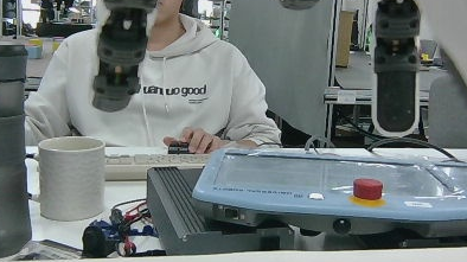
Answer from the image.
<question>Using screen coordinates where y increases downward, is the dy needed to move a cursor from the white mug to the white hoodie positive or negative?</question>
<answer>negative</answer>
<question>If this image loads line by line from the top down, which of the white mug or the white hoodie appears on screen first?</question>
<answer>the white hoodie</answer>
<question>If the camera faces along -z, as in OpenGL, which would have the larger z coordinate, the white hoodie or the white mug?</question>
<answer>the white mug</answer>
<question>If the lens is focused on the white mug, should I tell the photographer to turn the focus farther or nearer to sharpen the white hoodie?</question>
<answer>farther</answer>
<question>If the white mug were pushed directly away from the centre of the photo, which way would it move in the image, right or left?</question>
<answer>left</answer>
